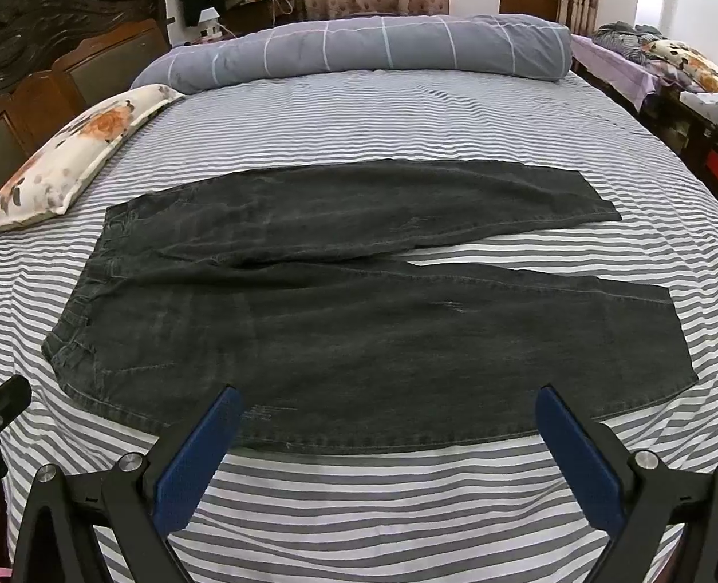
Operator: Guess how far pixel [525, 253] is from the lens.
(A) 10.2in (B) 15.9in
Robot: (B)
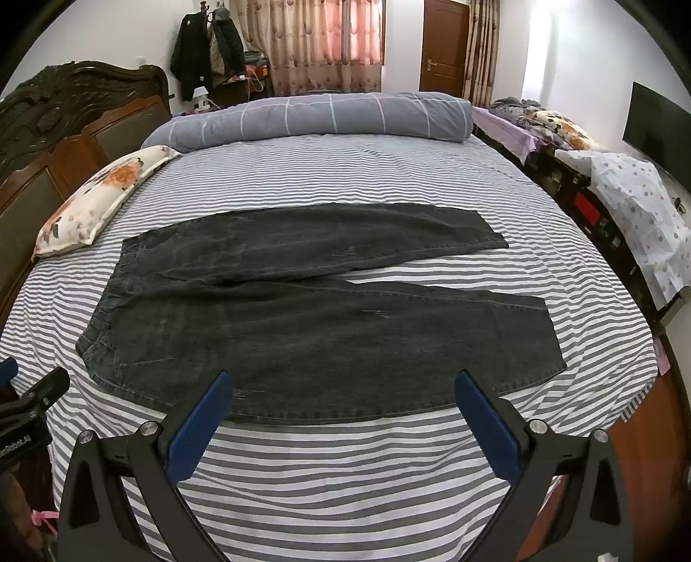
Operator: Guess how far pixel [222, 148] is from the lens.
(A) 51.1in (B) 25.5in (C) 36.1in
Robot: (C)
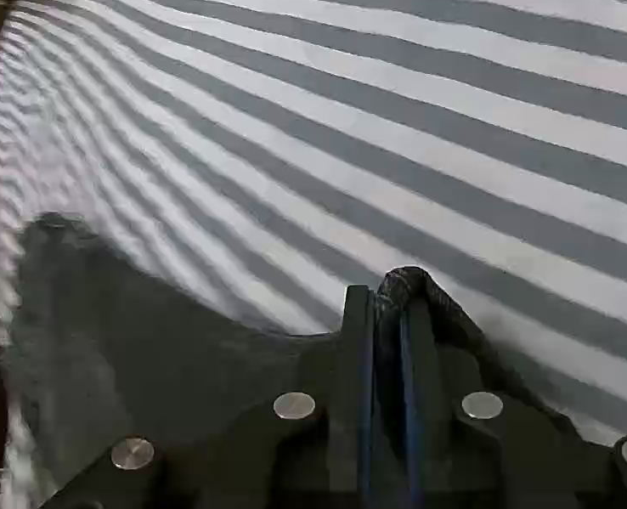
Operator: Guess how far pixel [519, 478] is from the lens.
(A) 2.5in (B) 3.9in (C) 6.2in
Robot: (A)
